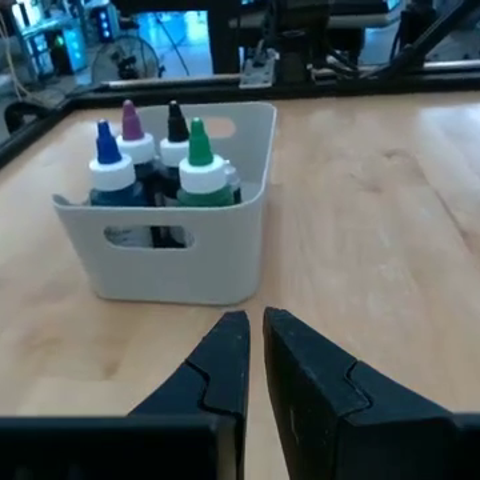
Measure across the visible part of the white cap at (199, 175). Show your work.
Real span ≈ 2.6 cm
Edge pixels: (180, 178), (224, 172)
Span in the image = √((224 − 180)² + (178 − 172)²) = 44 px
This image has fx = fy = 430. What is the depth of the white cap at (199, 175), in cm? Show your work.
Distance = focal length × real span ÷ span in the image = 430 × 2.6 ÷ 44 = 25.4 cm
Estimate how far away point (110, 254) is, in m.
0.281
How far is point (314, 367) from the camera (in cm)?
7.3
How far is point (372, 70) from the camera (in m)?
0.667
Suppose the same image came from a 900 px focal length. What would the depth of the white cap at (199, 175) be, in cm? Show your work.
Distance = focal length × real span ÷ span in the image = 900 × 2.6 ÷ 44 = 53.2 cm
